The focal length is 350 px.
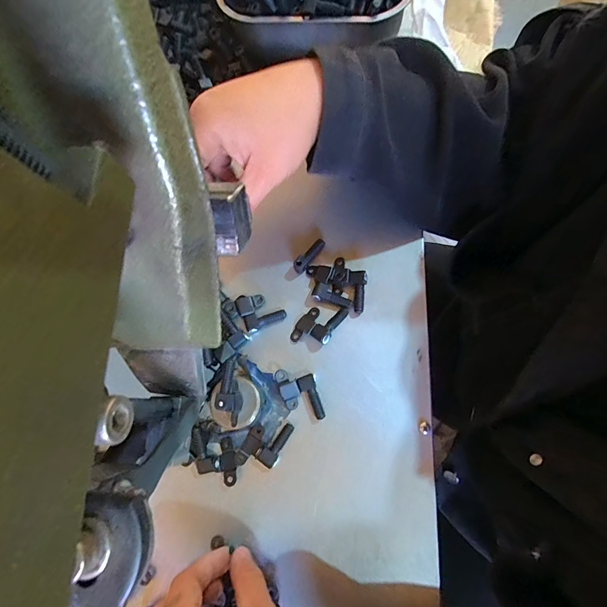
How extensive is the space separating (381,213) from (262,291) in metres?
0.122

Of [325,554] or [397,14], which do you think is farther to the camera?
[397,14]

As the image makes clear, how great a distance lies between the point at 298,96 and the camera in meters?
0.216

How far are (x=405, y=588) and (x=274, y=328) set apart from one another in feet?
0.704

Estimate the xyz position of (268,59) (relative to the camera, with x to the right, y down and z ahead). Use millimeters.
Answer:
(-35, -245, 350)

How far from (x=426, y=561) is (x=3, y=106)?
1.084 feet

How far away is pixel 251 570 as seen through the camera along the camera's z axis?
23.7 centimetres

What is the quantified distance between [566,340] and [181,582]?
28.6cm

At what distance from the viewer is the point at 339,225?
1.029ft

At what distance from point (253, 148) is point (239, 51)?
209mm

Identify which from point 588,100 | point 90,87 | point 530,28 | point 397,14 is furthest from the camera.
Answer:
point 397,14

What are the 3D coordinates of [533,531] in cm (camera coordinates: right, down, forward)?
(16.7, 16.6, 25.4)

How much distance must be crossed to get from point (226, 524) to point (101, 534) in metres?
0.217

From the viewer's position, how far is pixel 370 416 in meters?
0.279

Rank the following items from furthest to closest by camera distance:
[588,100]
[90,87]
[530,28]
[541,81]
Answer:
[530,28], [541,81], [588,100], [90,87]

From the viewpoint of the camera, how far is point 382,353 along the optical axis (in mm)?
291

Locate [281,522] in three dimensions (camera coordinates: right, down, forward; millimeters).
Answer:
(-17, 167, 265)

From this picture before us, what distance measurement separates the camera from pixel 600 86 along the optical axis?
0.670ft

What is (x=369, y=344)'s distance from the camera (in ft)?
0.962

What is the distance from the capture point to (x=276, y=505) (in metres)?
0.267

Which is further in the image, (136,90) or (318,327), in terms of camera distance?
(318,327)

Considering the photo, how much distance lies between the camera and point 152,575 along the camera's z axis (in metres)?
0.267

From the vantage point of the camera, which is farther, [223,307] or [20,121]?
[223,307]
